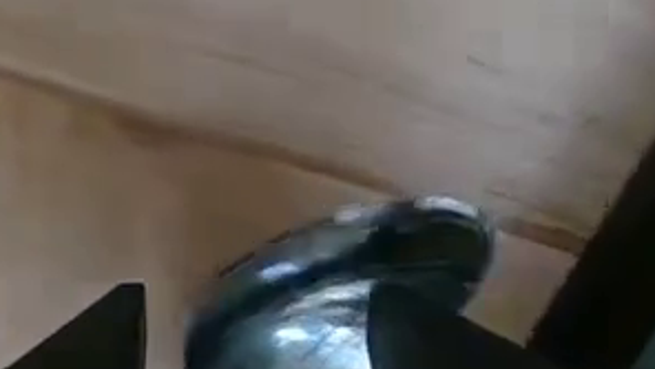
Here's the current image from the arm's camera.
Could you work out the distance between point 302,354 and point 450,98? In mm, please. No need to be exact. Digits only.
49
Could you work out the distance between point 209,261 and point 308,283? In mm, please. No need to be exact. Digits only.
17
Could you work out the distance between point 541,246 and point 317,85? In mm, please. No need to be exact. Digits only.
55
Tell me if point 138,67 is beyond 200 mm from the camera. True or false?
false
